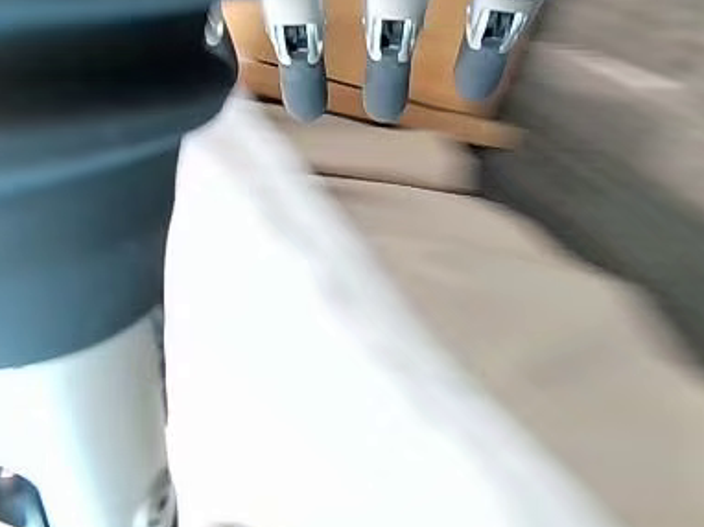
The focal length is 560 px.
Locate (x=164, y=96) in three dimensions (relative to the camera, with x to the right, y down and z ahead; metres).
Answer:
(-0.020, -0.018, 0.058)

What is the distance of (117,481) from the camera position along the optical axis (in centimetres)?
8.0

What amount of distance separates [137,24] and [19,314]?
0.04 m

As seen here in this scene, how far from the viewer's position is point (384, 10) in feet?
0.51

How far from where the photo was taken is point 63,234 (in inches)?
2.39

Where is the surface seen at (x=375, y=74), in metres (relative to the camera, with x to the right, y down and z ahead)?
(0.008, -0.062, 0.181)

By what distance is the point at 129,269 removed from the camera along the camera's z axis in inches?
2.71

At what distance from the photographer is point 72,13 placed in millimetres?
48

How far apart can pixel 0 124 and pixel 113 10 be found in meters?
0.01

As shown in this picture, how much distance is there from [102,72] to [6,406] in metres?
0.04

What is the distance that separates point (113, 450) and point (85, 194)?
3.8 cm

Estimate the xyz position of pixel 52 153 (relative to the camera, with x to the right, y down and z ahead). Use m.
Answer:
(-0.028, -0.010, 0.053)

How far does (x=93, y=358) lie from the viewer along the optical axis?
71 millimetres

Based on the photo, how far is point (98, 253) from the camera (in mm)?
64

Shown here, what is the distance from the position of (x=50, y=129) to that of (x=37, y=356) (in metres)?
0.03

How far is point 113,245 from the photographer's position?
65 mm

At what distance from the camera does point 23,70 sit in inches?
1.95

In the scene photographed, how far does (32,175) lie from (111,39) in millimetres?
15
